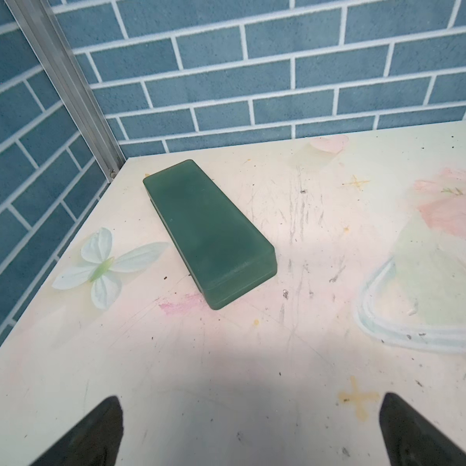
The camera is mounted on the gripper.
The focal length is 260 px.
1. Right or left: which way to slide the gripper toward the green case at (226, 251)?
left
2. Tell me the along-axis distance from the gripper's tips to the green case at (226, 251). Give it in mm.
around 141 millimetres
